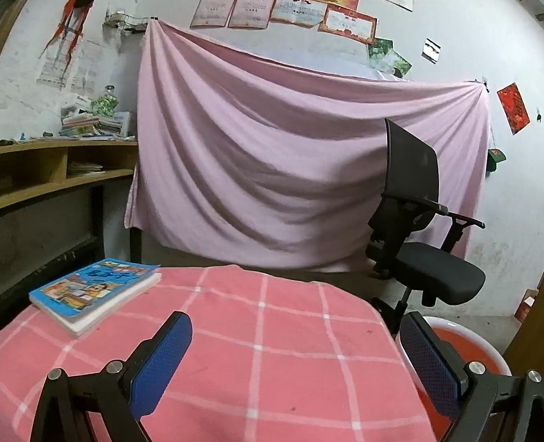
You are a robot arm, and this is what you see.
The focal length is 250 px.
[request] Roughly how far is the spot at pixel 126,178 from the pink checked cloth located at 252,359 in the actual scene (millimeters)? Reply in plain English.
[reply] Measured in 3D, the distance from the spot at pixel 126,178 to the pink checked cloth located at 252,359 is 1058 millimetres.
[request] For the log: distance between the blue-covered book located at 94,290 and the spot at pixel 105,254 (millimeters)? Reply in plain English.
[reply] The distance separating the blue-covered book located at 94,290 and the spot at pixel 105,254 is roughly 1238 millimetres.
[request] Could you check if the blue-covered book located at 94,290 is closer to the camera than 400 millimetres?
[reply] yep
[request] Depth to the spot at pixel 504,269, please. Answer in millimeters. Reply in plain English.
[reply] Measured from the camera, the spot at pixel 504,269 is 1223 millimetres away.
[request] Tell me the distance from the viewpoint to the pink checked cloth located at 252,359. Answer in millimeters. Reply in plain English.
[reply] The pink checked cloth located at 252,359 has a depth from the camera of 246 millimetres.
